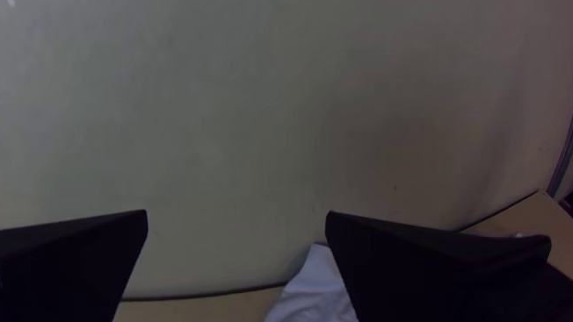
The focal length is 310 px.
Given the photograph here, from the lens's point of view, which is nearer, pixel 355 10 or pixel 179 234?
pixel 355 10

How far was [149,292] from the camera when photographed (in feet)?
1.477

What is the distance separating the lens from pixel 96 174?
0.326 meters

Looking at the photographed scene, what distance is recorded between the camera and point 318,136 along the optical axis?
0.387 m

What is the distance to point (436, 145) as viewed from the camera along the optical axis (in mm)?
455

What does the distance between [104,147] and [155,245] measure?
16.8cm

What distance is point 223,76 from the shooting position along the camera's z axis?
31.8 cm

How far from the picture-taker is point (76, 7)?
0.755 feet

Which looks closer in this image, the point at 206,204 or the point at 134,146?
the point at 134,146

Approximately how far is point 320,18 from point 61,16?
0.290 meters

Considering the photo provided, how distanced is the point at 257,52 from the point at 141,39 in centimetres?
12.7

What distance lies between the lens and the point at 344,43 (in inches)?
13.31

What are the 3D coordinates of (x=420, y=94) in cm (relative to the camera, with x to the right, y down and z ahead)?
(19.6, -9.1, 40.1)

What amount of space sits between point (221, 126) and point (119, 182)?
15.1 cm

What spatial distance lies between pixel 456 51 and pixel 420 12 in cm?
9.4

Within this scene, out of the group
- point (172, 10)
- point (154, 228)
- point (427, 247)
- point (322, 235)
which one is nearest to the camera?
point (427, 247)

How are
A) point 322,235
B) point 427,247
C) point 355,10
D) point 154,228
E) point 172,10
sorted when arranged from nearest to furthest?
point 427,247 → point 172,10 → point 355,10 → point 154,228 → point 322,235

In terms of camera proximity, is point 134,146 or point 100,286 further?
point 134,146

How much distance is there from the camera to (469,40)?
15.14 inches

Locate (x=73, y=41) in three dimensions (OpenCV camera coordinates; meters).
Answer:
(-0.223, -0.127, 0.246)

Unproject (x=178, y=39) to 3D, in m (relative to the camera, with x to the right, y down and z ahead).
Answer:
(-0.110, -0.128, 0.285)

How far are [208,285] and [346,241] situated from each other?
1.455 feet

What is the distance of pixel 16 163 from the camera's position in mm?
281
